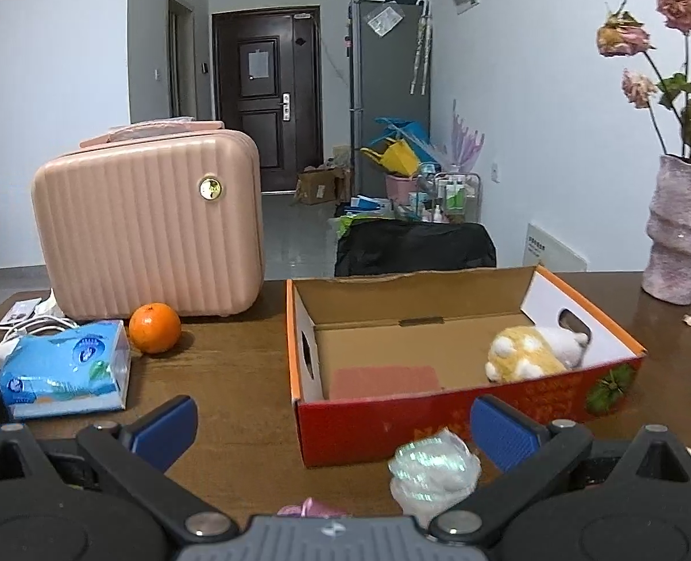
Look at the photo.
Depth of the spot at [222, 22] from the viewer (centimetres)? 394.3 centimetres from the camera.
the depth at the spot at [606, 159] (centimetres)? About 104.0 centimetres.
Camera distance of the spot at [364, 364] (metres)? Looks like 0.460 metres.
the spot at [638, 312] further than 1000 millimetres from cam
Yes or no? No
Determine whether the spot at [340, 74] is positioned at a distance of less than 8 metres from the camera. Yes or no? Yes
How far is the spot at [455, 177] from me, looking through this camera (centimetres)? Roughly 199.4 centimetres from the viewpoint.
